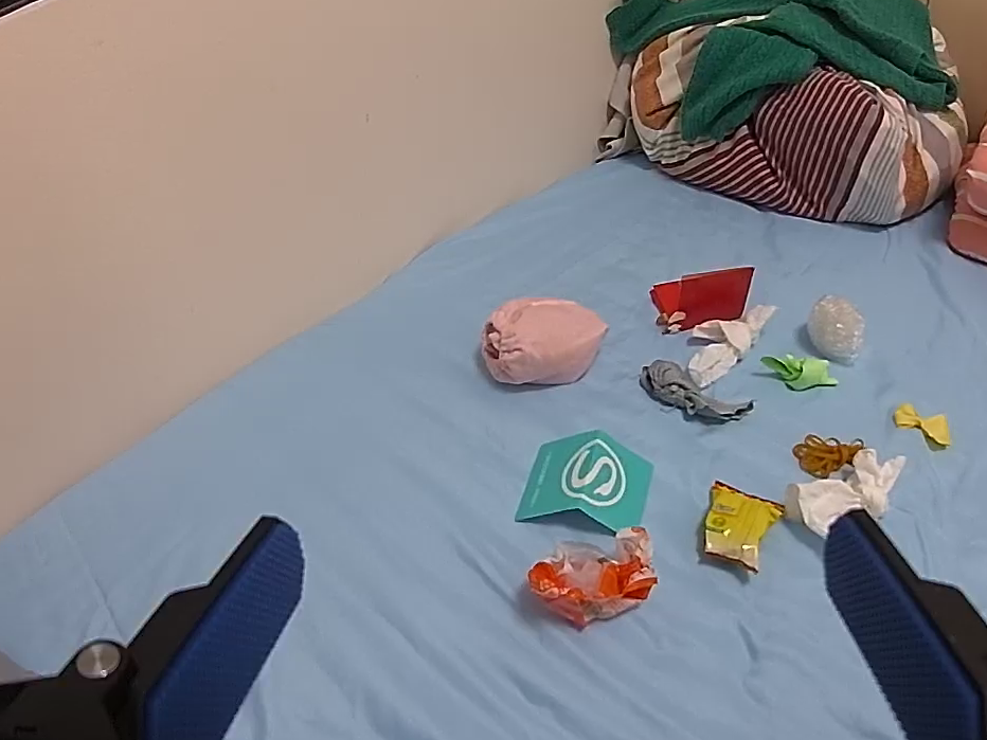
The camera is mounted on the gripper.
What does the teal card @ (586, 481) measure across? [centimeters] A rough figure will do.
roughly 11cm
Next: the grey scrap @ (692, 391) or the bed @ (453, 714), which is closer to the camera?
the bed
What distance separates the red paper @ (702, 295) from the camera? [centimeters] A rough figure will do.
That's 70cm.
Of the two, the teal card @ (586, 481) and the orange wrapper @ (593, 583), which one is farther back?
The teal card, by depth.
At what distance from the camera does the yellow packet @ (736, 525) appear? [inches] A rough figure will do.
20in, roughly.
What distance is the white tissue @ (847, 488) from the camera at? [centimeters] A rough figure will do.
The depth is 51cm.
